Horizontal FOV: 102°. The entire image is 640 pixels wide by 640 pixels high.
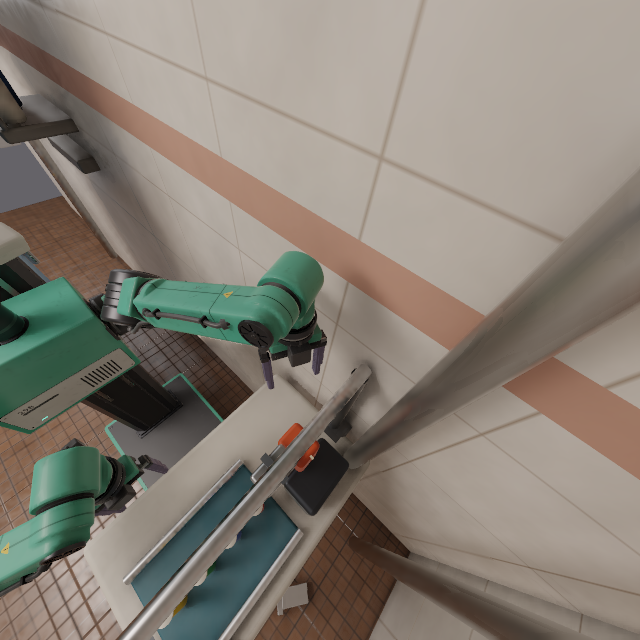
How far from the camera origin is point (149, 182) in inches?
29.24

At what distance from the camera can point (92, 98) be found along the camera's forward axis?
670mm

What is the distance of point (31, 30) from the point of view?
0.680 meters

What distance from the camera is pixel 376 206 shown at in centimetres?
30.3

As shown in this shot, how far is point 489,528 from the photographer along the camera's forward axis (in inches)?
22.60

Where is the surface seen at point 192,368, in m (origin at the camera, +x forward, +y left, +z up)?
(1.672, 0.825, -0.314)

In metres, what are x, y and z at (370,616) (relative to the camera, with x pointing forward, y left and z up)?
(1.107, -0.216, -1.271)

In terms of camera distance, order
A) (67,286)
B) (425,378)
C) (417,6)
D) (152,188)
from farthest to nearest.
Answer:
1. (152,188)
2. (67,286)
3. (425,378)
4. (417,6)

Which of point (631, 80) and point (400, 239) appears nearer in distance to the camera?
point (631, 80)

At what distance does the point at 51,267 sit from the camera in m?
2.040

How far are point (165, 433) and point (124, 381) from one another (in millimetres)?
438

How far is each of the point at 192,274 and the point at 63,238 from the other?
2.194 m

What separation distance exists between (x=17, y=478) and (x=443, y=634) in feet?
6.278

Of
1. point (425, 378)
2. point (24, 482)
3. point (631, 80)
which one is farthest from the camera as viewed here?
point (24, 482)

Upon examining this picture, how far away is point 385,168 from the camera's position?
270 millimetres

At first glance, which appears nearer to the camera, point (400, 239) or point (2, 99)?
point (400, 239)

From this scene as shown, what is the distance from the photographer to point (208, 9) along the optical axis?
301 millimetres

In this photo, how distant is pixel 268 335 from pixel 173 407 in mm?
1275

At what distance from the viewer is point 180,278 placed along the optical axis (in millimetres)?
1170

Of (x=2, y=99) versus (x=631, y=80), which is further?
(x=2, y=99)

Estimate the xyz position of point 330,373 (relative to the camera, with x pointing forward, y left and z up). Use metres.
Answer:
(0.666, -0.027, -0.138)

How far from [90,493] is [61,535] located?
4.8 centimetres

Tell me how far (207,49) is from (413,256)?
37.8 centimetres
